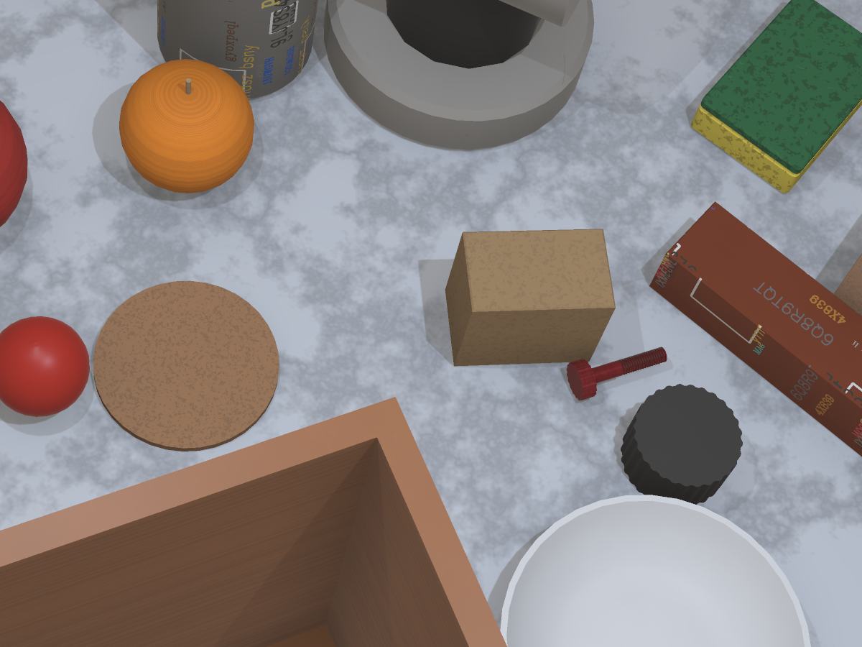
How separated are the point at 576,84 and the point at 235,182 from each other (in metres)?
0.189

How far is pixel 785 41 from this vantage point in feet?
3.278

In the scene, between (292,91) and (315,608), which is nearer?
(315,608)

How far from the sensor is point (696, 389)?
89.7 cm

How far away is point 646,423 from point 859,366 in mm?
110

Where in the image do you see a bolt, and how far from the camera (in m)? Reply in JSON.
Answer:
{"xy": [590, 376], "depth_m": 0.904}

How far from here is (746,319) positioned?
0.911m

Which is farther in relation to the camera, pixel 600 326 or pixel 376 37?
pixel 376 37

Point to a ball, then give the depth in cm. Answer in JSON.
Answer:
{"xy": [42, 366], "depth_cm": 84.0}

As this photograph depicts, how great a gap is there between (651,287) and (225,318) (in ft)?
0.710

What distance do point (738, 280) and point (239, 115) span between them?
25.6cm

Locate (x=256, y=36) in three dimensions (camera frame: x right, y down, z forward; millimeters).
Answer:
(-85, -140, 914)

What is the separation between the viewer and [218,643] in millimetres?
802

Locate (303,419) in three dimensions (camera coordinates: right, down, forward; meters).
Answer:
(-0.061, 0.046, 0.894)

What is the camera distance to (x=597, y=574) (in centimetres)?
87.2

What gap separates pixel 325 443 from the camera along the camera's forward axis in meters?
0.651

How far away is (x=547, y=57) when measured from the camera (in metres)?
0.964

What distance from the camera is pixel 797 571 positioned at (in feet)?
2.929
